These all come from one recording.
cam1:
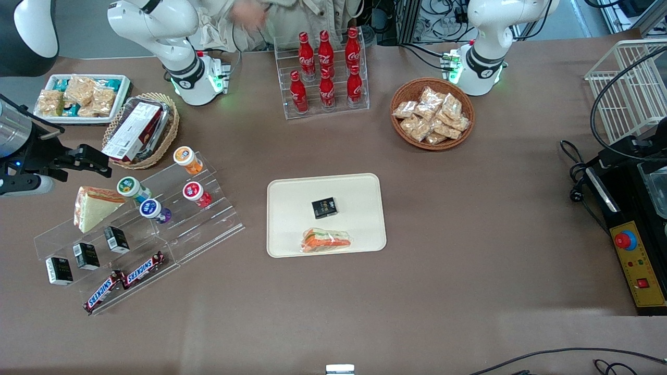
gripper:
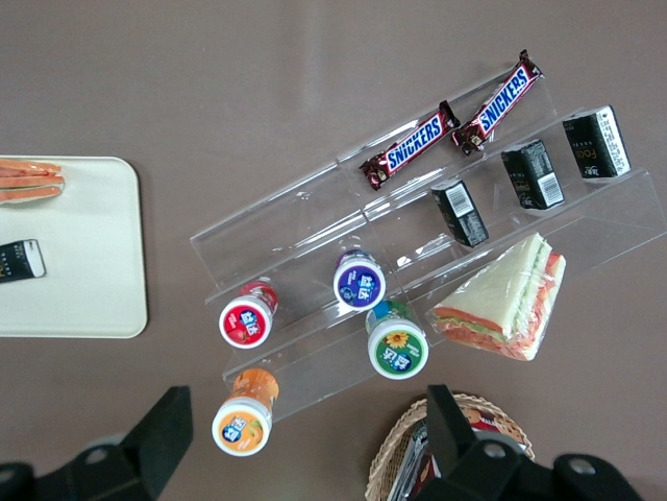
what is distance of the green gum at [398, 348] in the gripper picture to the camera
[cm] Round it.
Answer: 37
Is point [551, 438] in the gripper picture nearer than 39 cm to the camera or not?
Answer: nope
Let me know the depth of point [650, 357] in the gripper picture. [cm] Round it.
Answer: 61
